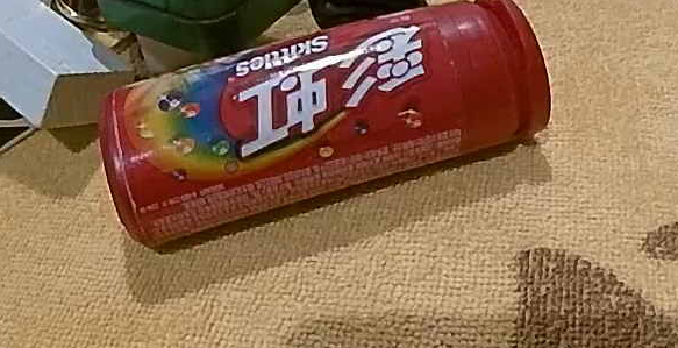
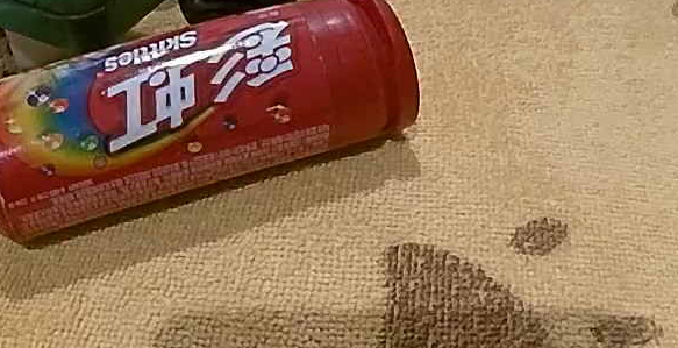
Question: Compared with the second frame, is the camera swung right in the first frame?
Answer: No.

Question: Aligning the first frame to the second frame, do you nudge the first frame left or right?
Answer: Left.

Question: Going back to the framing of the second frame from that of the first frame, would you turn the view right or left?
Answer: Right.

